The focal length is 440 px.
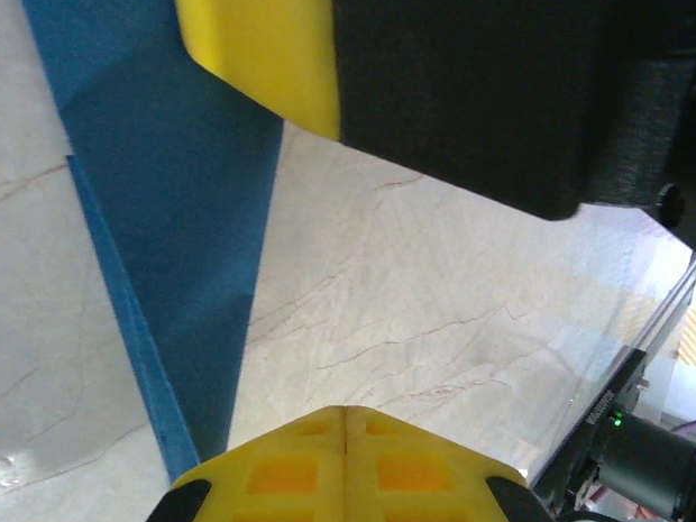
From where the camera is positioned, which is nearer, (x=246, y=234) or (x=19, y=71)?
(x=19, y=71)

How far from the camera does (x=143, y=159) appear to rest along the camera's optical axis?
78 mm

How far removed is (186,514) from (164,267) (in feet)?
0.151

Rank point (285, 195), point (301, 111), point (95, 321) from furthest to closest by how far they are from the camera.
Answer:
point (285, 195) → point (95, 321) → point (301, 111)

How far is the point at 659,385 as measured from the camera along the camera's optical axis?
0.567 metres

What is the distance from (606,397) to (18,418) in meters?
0.413

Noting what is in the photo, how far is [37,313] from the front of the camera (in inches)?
2.87

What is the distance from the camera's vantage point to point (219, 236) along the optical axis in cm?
9.2

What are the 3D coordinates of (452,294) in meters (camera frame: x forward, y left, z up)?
(0.164, -0.039, -0.012)

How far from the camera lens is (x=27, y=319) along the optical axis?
0.072 metres

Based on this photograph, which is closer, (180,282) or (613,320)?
(180,282)

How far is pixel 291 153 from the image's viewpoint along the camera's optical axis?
0.100m

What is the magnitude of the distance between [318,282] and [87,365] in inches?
2.18

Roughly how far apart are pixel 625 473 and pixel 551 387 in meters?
0.126

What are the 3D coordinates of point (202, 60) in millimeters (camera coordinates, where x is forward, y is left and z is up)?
(74, 25, 34)

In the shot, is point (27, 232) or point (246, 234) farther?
point (246, 234)

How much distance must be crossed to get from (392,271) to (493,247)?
6.0 centimetres

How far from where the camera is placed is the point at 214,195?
0.292ft

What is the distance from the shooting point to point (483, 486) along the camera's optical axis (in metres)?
0.061

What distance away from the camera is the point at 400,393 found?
0.514 feet

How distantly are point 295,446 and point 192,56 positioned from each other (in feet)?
0.226

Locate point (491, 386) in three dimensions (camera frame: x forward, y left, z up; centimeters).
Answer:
(21.0, -6.8, -6.0)

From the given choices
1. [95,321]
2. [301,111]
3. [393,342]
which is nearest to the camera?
[301,111]
